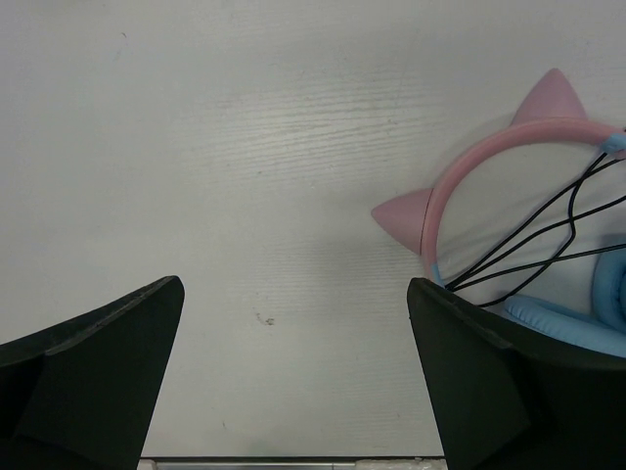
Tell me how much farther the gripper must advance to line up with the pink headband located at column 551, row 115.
approx. 6.8 in

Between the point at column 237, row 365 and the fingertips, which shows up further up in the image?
the fingertips

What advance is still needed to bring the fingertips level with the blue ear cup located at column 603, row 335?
approx. 1.0 in

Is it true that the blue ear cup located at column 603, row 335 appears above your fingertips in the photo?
no

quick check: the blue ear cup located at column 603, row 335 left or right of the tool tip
right

